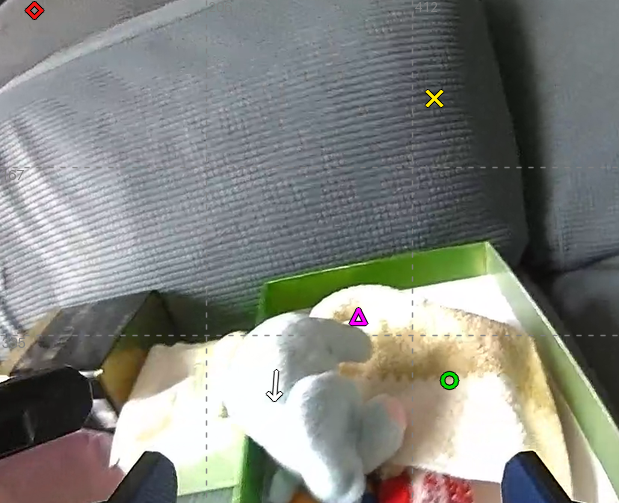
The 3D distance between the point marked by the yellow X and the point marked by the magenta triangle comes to 8.1 inches.
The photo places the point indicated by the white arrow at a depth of 8.5 inches.
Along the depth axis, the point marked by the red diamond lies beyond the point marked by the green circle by 10.0 inches.
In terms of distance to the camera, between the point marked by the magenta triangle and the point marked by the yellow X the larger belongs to the point marked by the yellow X.
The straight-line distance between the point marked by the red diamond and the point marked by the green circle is 26.9 inches.
